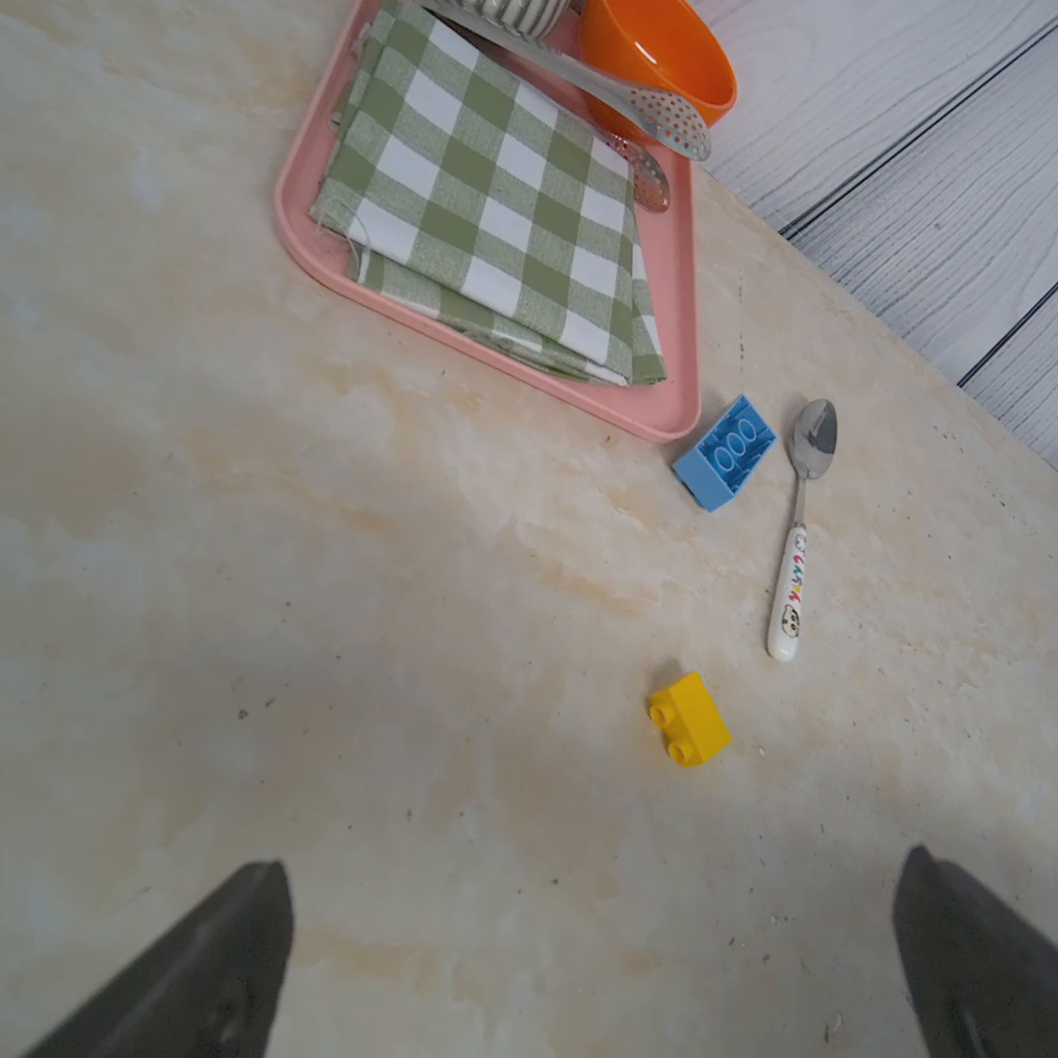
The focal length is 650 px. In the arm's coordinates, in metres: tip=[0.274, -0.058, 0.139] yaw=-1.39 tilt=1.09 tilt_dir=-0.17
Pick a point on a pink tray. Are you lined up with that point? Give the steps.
Pink tray: pixel (657, 411)
Where the gripper would land, going straight down: (334, 896)
Offset right in the picture ≈ 0.131 m
Offset up in the picture ≈ 0.216 m
Picture right, in the arm's axes = (cos(yaw), sin(yaw)) = (cos(-1.39), sin(-1.39)) = (0.180, -0.984)
Picture up, in the arm's axes = (-sin(yaw), cos(yaw)) = (0.984, 0.180)
Move = offset right × picture right + offset up × picture up = 0.131 × (0.180, -0.984) + 0.216 × (0.984, 0.180) = (0.236, -0.090) m
New position = tip + move = (0.274, -0.058) + (0.236, -0.090) = (0.510, -0.148) m
Length of the move = √(0.236² + (-0.090)²) = 0.253 m
Lined up (within 0.02 m)? 0.253 ≥ 0.02, so no
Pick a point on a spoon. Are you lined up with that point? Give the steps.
Spoon: pixel (818, 426)
Where the gripper would land, going straight down: (334, 896)
Offset right in the picture ≈ 0.250 m
Offset up in the picture ≈ 0.244 m
Picture right, in the arm's axes = (cos(yaw), sin(yaw)) = (cos(-1.39), sin(-1.39)) = (0.180, -0.984)
Picture up, in the arm's axes = (-sin(yaw), cos(yaw)) = (0.984, 0.180)
Move = offset right × picture right + offset up × picture up = 0.250 × (0.180, -0.984) + 0.244 × (0.984, 0.180) = (0.285, -0.202) m
New position = tip + move = (0.274, -0.058) + (0.285, -0.202) = (0.559, -0.260) m
Length of the move = √(0.285² + (-0.202)²) = 0.349 m
Lined up (within 0.02 m)? 0.349 ≥ 0.02, so no
